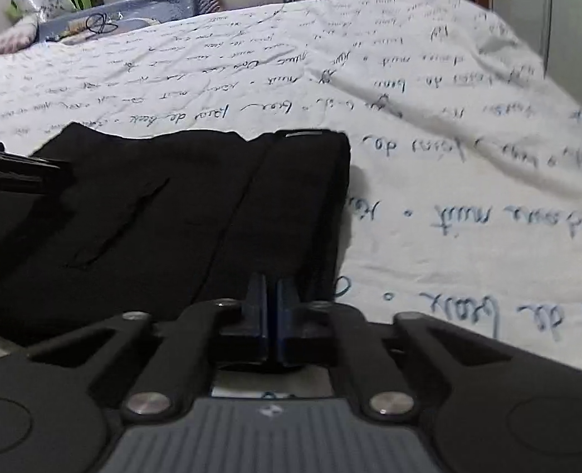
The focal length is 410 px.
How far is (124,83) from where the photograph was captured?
480mm

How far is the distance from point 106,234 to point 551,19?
3.362 ft

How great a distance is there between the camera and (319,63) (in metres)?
0.41

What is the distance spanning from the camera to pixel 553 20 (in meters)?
0.73

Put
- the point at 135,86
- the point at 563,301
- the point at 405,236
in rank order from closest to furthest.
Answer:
the point at 563,301
the point at 405,236
the point at 135,86

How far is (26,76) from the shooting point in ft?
2.15

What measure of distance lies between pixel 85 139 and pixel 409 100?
0.905 feet

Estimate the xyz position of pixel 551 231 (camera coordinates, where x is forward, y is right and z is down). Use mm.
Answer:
(191, 140, 1)

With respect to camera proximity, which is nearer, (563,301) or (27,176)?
(563,301)

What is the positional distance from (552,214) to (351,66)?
261mm

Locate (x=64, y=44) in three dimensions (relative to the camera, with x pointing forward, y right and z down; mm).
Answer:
(847, -570, -470)

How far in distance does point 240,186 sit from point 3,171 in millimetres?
155

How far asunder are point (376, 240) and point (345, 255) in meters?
0.02

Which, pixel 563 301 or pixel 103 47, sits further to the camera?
pixel 103 47

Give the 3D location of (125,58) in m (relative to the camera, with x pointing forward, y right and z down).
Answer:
(0.592, -0.270, -0.286)

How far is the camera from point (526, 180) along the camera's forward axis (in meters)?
0.22

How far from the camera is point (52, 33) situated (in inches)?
53.99

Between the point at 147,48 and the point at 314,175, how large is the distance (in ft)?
1.79

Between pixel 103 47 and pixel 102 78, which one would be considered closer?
pixel 102 78

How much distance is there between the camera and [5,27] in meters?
2.19

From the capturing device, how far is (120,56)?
1.994 feet

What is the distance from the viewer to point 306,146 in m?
0.24

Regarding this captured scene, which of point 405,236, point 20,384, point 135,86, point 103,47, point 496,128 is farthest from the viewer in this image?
point 103,47
